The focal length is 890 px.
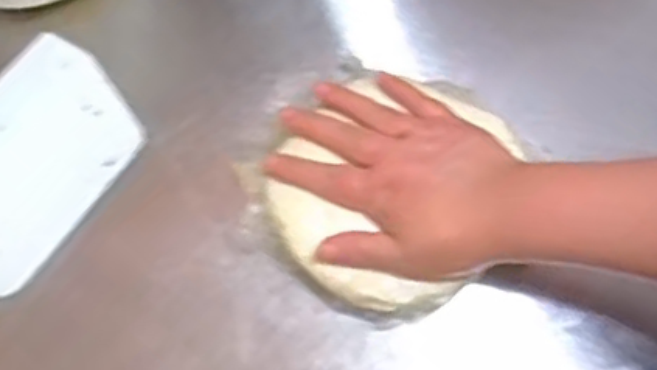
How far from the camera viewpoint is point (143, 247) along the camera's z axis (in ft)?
2.024

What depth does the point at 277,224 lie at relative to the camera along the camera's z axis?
0.564 metres

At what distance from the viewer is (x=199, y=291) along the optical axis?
60.1 cm

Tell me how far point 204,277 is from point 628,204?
0.286 meters

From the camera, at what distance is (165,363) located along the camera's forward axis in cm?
58.6

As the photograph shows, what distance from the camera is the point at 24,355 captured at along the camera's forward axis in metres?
0.589

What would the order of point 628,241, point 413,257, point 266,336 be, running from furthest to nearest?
point 266,336
point 413,257
point 628,241

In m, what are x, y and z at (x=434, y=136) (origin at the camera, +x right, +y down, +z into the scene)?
(0.065, -0.030, 0.535)

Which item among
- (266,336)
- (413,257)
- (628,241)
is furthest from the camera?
(266,336)

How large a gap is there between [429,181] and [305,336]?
13.7 centimetres

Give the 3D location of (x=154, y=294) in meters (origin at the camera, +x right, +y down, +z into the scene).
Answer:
(-0.111, 0.069, 0.604)

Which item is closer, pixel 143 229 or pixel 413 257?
pixel 413 257

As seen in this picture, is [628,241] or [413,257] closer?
[628,241]

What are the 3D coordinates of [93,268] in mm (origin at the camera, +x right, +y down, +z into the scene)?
(-152, 53, 613)

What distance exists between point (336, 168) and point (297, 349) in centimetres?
11.7

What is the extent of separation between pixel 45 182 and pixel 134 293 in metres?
0.104

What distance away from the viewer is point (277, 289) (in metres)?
0.586

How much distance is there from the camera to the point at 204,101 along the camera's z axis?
2.127 feet

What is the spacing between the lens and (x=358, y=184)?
535mm

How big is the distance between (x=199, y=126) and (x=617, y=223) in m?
0.313

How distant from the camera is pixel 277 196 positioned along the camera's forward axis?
1.857ft

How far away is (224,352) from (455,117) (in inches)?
8.11
